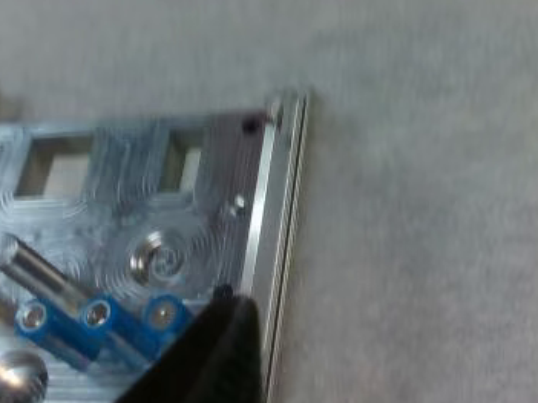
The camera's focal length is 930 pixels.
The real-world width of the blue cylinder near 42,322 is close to 1.9 cm.
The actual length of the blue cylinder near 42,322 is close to 4.4 cm.
